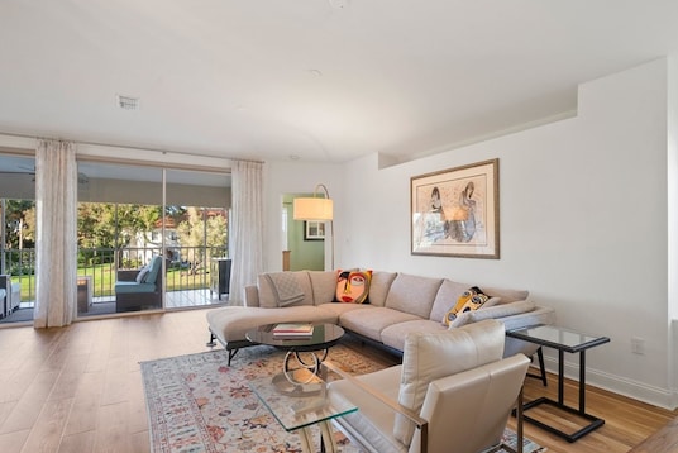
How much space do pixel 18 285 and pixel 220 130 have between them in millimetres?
4060

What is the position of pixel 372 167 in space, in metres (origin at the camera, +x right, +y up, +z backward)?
(0.56, 0.97, -5.83)

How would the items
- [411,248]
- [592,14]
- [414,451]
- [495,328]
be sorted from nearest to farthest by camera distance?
[414,451], [495,328], [592,14], [411,248]

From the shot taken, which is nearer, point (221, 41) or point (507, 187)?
point (221, 41)

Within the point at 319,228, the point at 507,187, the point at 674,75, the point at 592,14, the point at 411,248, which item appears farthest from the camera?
the point at 319,228

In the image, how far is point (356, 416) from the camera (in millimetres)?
1643

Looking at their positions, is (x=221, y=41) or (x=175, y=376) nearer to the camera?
(x=221, y=41)

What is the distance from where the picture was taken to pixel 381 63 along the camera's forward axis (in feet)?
9.43

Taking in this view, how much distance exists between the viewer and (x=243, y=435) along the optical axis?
7.19 ft

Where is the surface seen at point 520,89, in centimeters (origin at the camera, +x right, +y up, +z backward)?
(169, 127, -329)

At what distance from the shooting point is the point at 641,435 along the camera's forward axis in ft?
7.09

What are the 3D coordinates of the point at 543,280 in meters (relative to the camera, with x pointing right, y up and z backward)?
(2.00, -0.53, -3.37)

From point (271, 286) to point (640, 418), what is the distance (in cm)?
354

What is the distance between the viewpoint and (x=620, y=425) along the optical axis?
90.7 inches

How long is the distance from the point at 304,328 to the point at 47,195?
4360 millimetres

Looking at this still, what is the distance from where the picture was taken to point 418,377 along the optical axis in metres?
1.38

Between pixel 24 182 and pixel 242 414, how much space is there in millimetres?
5051

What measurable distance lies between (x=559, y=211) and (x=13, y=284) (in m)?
7.33

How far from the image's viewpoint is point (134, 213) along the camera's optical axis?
578 cm

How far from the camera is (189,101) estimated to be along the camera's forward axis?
368 centimetres

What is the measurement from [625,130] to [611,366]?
6.44 ft

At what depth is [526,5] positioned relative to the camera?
2.15 m
